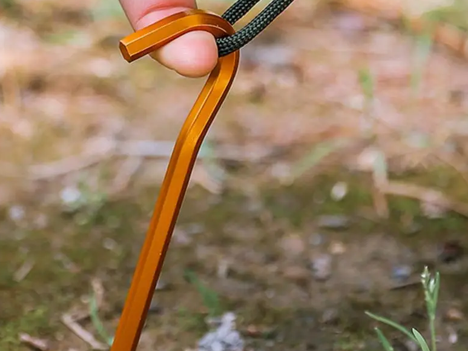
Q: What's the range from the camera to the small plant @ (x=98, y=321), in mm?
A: 319mm
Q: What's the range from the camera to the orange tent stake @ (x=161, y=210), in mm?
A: 269mm
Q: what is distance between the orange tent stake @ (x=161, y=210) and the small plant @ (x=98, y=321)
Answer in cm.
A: 6.1cm
